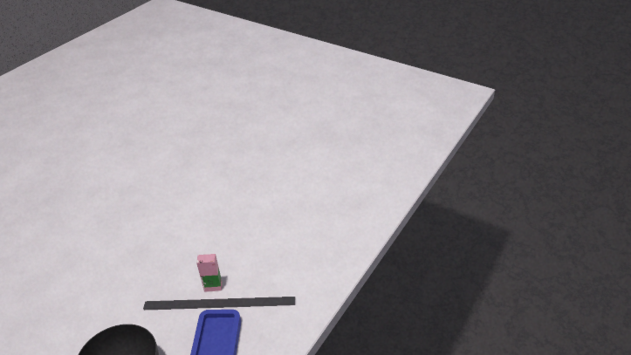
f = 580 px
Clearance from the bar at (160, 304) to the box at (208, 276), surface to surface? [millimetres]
18 mm

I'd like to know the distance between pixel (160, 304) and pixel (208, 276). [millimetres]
86 mm

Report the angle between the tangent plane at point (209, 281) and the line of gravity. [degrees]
0 deg

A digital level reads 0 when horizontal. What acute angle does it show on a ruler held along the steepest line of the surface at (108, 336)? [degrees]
82 deg

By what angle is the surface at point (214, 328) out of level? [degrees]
0 deg

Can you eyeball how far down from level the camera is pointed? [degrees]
40 deg

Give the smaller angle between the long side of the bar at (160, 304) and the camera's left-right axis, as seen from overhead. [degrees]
0 deg

